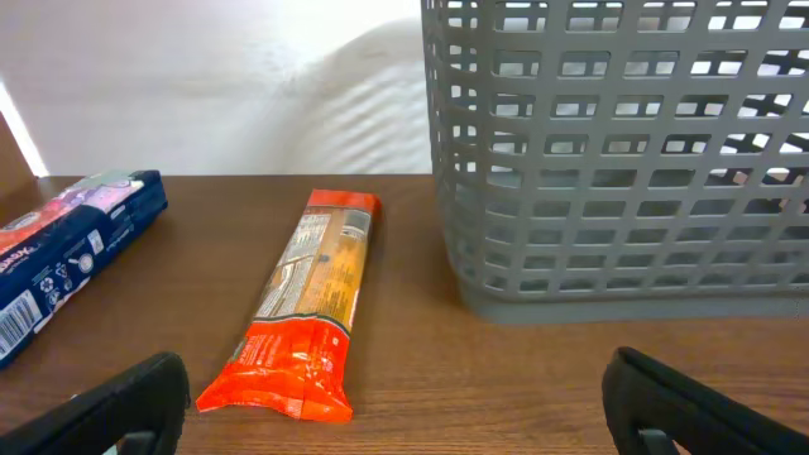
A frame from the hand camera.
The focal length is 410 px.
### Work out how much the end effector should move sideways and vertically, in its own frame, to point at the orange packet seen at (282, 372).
left by 78 mm, down by 127 mm

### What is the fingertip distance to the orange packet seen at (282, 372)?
about 194 mm

